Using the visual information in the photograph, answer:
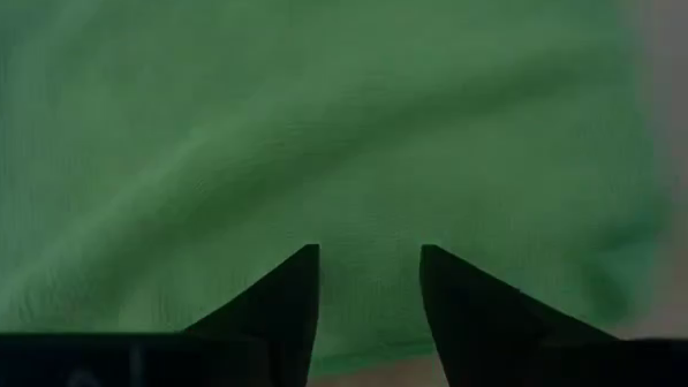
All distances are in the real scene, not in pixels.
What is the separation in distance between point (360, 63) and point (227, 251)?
77 millimetres

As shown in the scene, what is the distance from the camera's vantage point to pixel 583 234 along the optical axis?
0.390 feet

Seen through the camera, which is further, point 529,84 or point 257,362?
point 529,84

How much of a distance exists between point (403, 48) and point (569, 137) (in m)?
0.064

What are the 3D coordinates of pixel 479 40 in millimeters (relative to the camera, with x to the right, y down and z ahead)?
(48, -54, 132)

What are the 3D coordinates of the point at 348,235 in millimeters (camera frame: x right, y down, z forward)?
(1, 13, 119)

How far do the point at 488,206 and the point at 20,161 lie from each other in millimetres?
156

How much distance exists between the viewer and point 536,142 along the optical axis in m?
0.125

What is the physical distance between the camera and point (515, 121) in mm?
126

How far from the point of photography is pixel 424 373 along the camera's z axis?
111 millimetres

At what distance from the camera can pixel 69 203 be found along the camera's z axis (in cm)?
12.1

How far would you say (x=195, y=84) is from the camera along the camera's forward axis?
12.9 centimetres

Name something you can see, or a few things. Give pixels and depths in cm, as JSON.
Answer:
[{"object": "cloth", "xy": [318, 129], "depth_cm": 12.6}]

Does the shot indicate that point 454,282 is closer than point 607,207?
Yes

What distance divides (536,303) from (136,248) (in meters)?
0.113

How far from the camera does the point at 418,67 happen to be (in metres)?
0.130

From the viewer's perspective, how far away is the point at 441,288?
8.8 cm
